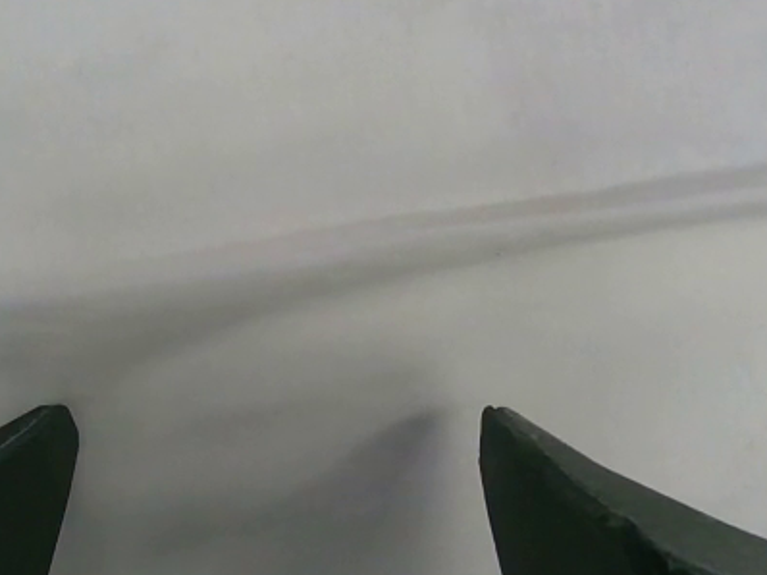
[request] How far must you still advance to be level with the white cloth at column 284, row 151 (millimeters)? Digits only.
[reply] 49
